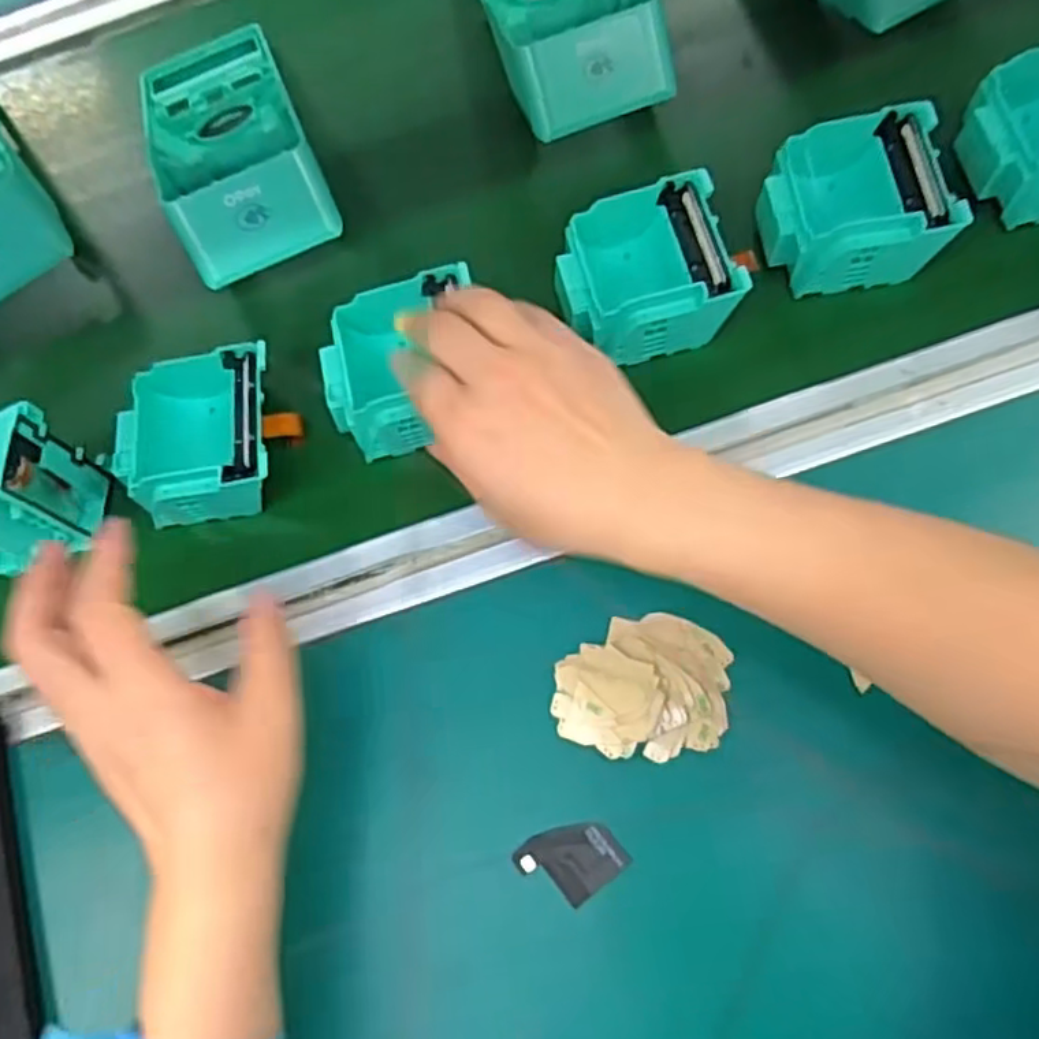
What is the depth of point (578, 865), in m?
0.343
